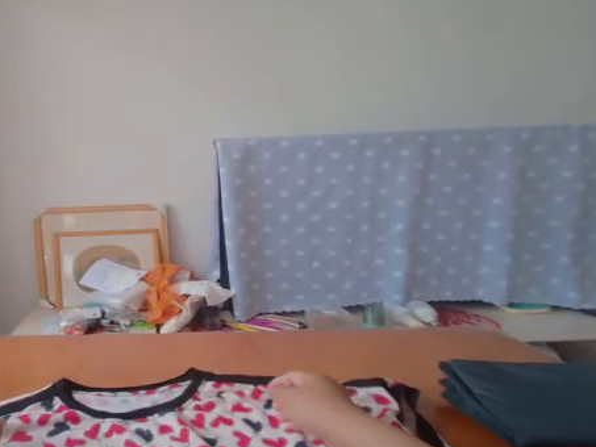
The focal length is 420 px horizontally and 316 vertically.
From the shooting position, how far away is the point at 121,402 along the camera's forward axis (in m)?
0.527

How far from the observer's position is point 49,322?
1.225 meters

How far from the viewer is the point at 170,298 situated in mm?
1249

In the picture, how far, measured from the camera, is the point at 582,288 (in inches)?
72.27

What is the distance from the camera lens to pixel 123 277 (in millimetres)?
1336

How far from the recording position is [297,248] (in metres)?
1.447

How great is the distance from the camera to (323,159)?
1.400 metres

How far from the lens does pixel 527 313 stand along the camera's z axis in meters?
1.758
